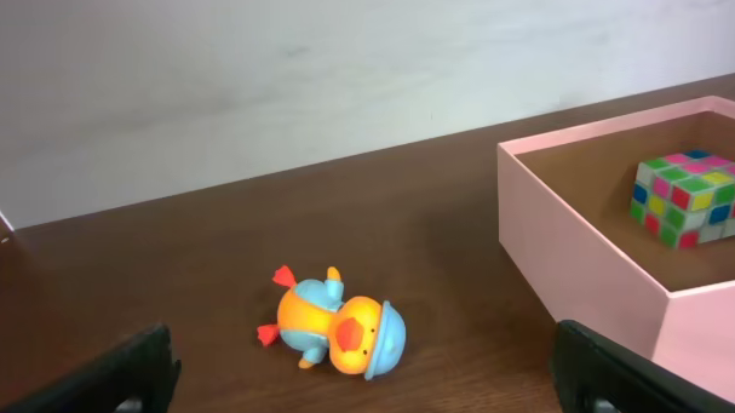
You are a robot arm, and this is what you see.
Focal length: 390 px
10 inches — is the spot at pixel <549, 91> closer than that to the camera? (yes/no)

No.

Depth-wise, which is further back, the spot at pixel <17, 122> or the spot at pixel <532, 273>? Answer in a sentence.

The spot at pixel <17, 122> is deeper.

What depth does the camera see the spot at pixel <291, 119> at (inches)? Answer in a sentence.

It's 23.2 inches away.

